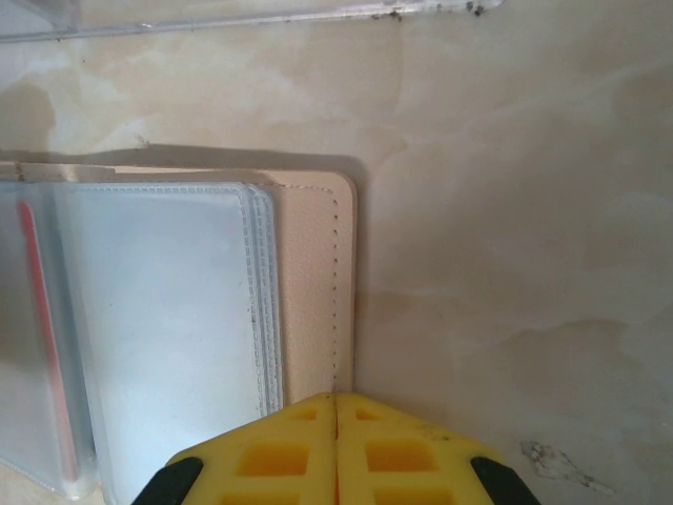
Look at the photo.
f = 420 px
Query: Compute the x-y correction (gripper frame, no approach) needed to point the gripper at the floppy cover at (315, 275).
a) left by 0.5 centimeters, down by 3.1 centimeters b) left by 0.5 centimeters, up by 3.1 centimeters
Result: b)
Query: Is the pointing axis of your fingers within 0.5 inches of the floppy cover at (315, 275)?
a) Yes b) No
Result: b)
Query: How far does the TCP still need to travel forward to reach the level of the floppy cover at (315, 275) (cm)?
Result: 0.9 centimeters
